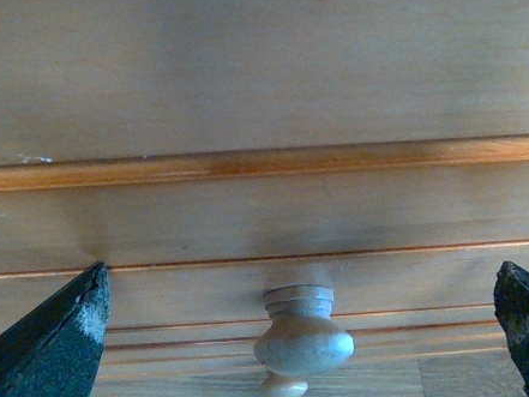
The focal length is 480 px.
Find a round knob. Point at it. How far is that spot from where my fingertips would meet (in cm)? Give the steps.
Where the fingertips would meet: at (290, 270), depth ≈ 10.0 cm
Round knob: at (304, 343), depth ≈ 11.6 cm
Forward = object depth − fingertip depth = 11.6 − 10.0 = 1.6 cm
Right of the fingertips ≈ 0.5 cm
Down from the fingertips ≈ 2.1 cm
Total distance = √(forward² + right² + down²) = √(1.6² + 0.5² + 2.1²) = 2.7 cm
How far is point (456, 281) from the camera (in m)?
0.124
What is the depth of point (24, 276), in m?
0.103
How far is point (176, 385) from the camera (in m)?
0.414
